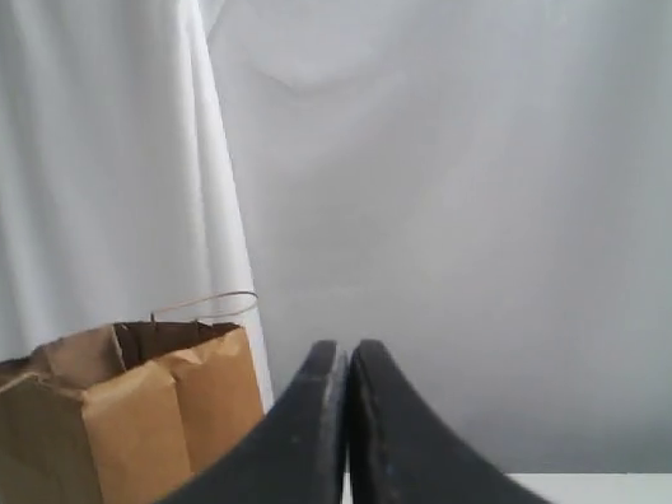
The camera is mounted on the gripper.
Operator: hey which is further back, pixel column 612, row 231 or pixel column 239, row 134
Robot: pixel column 239, row 134
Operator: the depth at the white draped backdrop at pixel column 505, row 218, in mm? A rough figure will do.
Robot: 806
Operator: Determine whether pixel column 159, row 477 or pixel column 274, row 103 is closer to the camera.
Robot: pixel column 159, row 477
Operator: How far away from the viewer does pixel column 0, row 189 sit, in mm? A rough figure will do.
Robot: 1057
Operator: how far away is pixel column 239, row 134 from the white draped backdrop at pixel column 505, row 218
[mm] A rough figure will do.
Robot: 405
